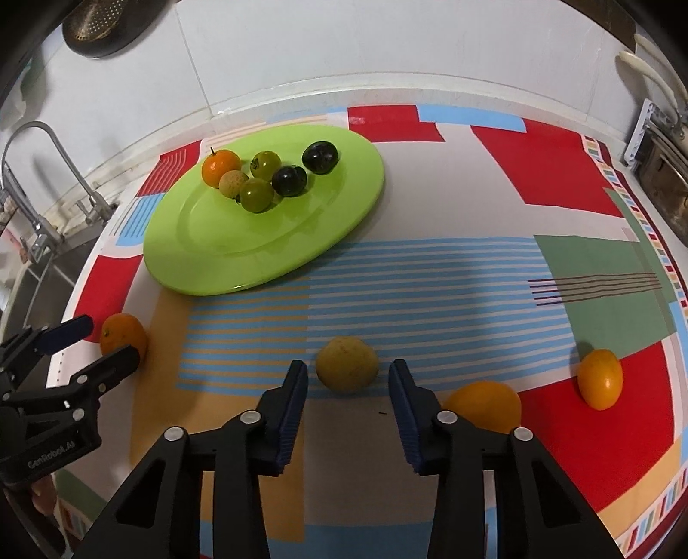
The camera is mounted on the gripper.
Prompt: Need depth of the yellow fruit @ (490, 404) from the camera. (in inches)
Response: 3

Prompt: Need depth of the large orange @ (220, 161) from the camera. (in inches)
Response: 8

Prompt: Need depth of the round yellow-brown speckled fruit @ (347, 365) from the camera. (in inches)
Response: 4

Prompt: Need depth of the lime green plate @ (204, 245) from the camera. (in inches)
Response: 7

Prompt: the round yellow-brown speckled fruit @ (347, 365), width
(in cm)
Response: 3

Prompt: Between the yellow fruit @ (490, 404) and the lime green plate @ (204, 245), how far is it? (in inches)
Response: 8

